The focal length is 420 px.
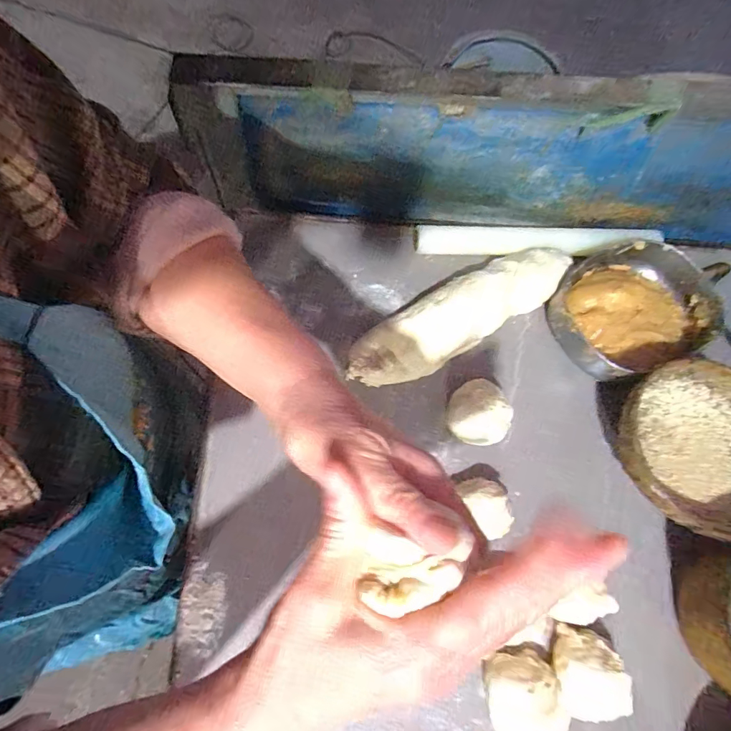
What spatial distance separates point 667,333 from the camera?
0.45 metres

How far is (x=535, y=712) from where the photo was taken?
30.9cm

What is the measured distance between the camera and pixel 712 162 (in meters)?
0.43

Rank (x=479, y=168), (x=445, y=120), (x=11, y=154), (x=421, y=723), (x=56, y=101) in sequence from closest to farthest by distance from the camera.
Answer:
(x=11, y=154), (x=56, y=101), (x=421, y=723), (x=445, y=120), (x=479, y=168)

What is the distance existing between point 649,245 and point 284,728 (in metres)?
0.54

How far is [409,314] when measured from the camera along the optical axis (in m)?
0.42

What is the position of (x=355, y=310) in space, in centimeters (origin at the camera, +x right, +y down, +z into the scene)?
(-1.1, -5.8, 44.2)

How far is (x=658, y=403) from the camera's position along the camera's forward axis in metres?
0.41

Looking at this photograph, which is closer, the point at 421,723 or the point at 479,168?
the point at 421,723

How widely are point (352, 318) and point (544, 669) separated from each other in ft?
1.12

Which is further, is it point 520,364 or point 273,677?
point 520,364

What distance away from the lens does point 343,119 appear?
37.8cm

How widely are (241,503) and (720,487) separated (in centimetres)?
43.3

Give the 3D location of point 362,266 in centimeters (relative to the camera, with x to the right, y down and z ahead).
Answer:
(-0.4, -10.9, 46.5)

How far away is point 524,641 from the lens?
34.6 centimetres

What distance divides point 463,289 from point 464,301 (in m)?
0.01

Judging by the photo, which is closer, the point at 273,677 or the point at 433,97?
the point at 273,677

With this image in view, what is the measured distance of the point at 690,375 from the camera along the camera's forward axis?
0.40 m

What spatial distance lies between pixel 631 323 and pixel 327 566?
0.42 m

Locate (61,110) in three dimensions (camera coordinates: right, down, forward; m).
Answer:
(-0.147, -0.123, 0.202)

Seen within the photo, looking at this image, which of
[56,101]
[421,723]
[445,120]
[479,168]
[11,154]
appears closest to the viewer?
[11,154]

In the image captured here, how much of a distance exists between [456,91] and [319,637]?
0.39 metres

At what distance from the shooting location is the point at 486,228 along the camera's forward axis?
47.7 cm
